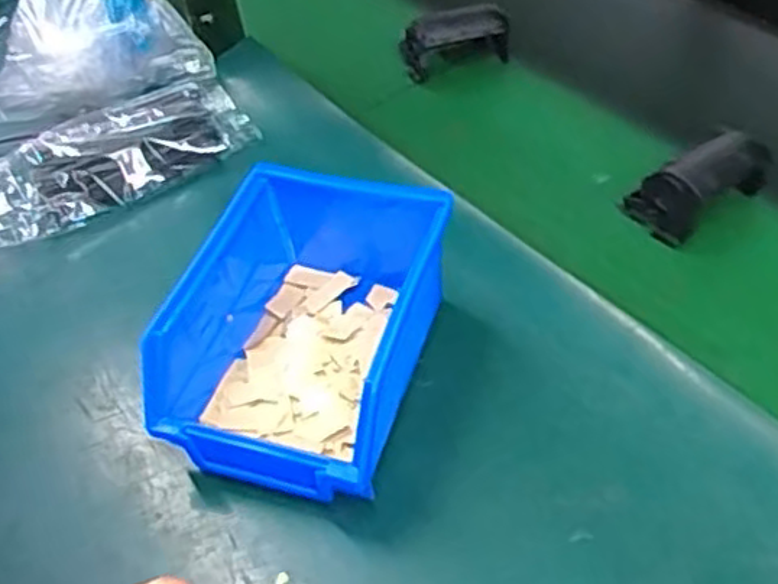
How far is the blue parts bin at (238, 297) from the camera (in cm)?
42.4
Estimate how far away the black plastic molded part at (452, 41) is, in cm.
62.3
